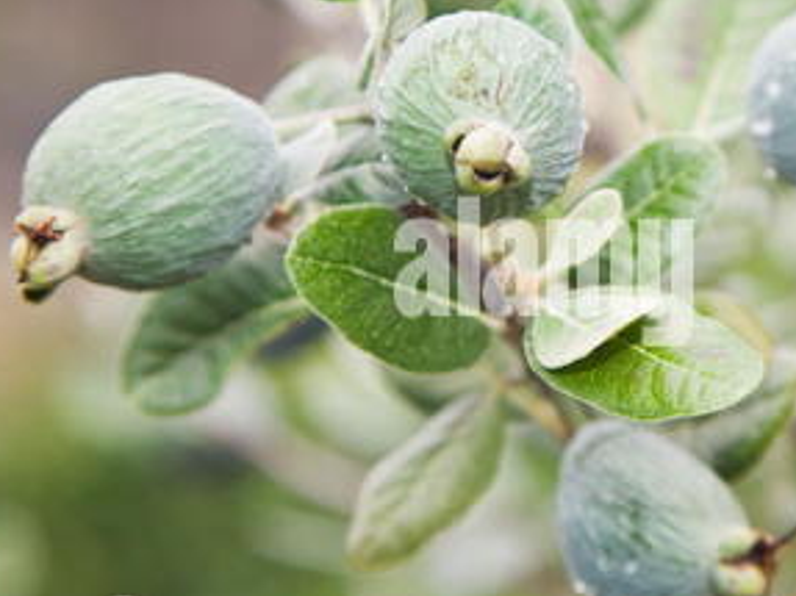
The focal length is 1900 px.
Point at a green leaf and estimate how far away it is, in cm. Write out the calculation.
Pixel: (661, 367)
Endpoints: (539, 375), (761, 361)
Size in the image = √((761 - 539)² + (375 - 361)²) = 222 px
Physical size ≈ 3.7 cm
Distance from the camera = focal length × physical size / size in the image = 1900 × 3.7 / 222 = 31.7 cm
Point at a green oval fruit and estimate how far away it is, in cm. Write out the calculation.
Pixel: (145, 184)
Endpoints: (12, 248), (270, 128)
Size in the image = √((270 - 12)² + (248 - 128)²) = 285 px
Physical size ≈ 4.7 cm
Distance from the camera = focal length × physical size / size in the image = 1900 × 4.7 / 285 = 31.3 cm
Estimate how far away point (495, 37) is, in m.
0.30
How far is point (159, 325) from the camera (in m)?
0.38
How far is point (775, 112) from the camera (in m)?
0.36
